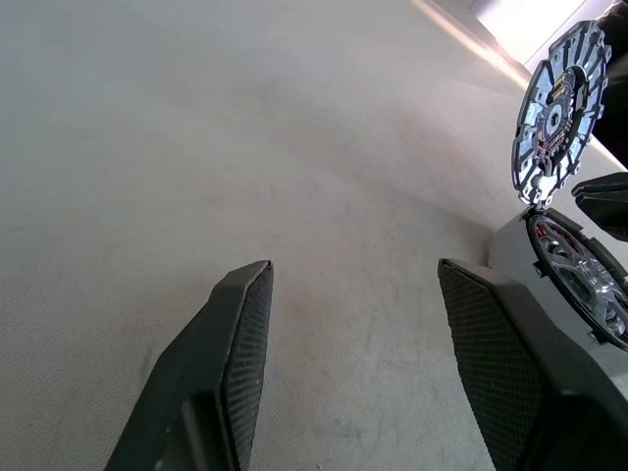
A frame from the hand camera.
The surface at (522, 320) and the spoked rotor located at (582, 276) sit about 160 mm from each other.
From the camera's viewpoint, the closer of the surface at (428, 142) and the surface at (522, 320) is the surface at (522, 320).
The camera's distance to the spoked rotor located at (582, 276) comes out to 194 mm.
